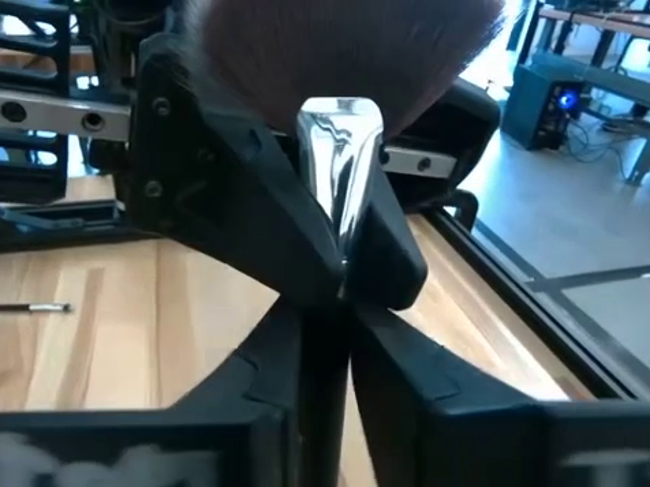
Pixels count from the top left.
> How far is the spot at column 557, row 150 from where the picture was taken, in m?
I'd say 3.239 m.
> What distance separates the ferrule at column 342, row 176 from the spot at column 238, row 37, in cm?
Around 4.2 cm, point to point.
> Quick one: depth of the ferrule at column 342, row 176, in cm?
The ferrule at column 342, row 176 sits about 10.4 cm away.
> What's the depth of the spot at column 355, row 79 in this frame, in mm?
It's roughly 113 mm from the lens.
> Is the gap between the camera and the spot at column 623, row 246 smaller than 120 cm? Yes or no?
No
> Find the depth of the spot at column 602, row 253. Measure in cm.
Somewhere near 218.6 cm.
